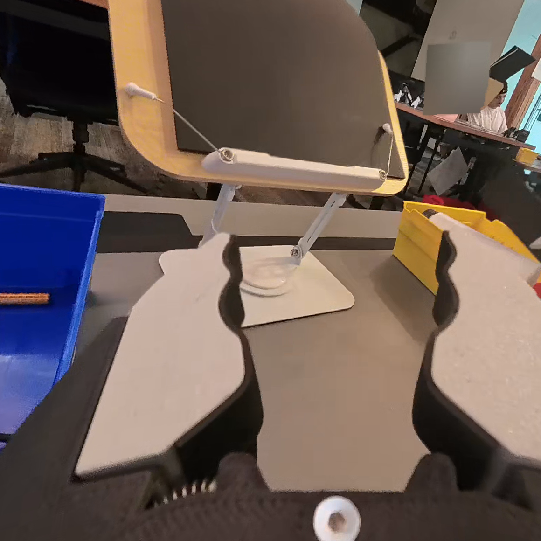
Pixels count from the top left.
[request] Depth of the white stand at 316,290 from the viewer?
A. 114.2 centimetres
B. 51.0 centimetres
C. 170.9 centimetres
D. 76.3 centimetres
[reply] B
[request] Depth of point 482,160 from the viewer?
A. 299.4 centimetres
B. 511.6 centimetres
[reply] A
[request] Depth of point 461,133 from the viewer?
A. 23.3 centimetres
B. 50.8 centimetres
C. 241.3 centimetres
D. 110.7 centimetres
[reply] C
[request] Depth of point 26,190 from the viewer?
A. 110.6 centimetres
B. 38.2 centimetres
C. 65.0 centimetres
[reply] B
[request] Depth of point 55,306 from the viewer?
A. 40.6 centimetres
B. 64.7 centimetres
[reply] A
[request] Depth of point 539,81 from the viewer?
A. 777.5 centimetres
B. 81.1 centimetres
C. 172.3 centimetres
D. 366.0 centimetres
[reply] D
